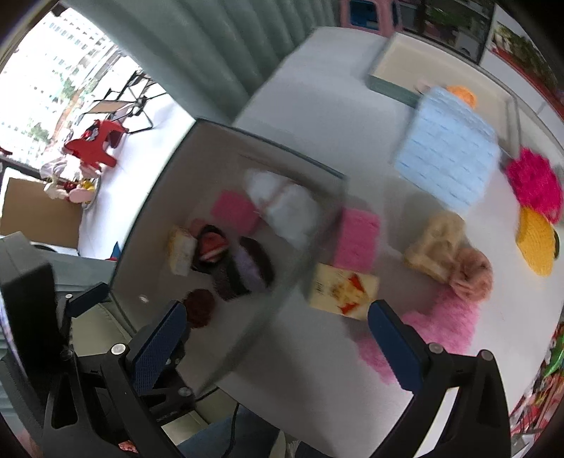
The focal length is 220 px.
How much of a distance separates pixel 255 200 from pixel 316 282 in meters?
0.12

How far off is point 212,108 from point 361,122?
26.24 inches

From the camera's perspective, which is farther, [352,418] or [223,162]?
[223,162]

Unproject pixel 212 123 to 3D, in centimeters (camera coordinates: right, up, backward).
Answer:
(-7.9, 14.4, -23.1)

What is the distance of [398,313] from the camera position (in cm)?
22.5

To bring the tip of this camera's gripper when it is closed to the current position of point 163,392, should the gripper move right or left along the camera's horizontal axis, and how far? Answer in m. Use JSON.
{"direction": "left", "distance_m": 0.068}

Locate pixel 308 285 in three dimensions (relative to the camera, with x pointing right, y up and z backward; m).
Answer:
(0.039, -0.056, -0.263)

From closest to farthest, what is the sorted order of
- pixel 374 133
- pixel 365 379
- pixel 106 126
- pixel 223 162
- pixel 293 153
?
pixel 293 153, pixel 365 379, pixel 374 133, pixel 223 162, pixel 106 126

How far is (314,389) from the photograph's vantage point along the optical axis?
0.24 meters

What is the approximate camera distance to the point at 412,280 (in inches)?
8.90

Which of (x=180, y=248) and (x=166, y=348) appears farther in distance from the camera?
(x=180, y=248)

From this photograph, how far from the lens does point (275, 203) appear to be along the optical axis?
0.24 metres

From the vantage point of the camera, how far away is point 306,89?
308mm

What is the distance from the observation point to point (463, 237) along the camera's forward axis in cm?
19.6

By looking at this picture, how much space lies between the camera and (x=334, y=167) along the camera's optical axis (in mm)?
275

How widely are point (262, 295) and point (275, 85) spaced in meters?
0.36

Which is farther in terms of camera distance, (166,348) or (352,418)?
(352,418)

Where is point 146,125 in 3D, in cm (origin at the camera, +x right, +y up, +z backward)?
(-106.8, 93.8, -135.3)

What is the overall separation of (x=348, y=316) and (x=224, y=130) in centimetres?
26.3

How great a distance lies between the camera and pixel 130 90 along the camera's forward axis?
96.2 centimetres

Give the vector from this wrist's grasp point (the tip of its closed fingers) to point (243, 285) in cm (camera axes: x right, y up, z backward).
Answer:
(-4.0, -1.5, -11.8)

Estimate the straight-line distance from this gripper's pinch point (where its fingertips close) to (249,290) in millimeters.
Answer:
132

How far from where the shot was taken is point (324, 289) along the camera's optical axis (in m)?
0.24

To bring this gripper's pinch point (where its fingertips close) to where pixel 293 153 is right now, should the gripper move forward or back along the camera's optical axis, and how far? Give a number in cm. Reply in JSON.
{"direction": "forward", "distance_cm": 6.1}

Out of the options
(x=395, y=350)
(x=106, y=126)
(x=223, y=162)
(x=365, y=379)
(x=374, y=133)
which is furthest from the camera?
(x=106, y=126)

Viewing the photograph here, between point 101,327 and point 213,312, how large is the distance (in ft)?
1.88

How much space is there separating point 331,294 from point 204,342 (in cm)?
20.3
